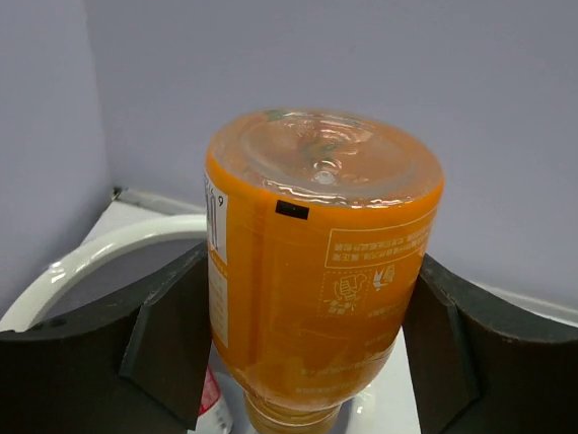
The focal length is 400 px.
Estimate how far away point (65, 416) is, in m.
0.07
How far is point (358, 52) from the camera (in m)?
0.50
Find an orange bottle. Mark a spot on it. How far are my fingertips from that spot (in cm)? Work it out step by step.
Where the fingertips would meet: pixel (310, 250), depth ≈ 14.9 cm
Orange bottle: pixel (336, 303), depth ≈ 10.7 cm
Forward = object depth − fingertip depth = 10.7 − 14.9 = -4.2 cm
Right of the fingertips ≈ 0.8 cm
Down from the fingertips ≈ 1.0 cm
Distance = √(forward² + right² + down²) = √((-4.2)² + 0.8² + 1.0²) = 4.4 cm
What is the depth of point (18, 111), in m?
0.44
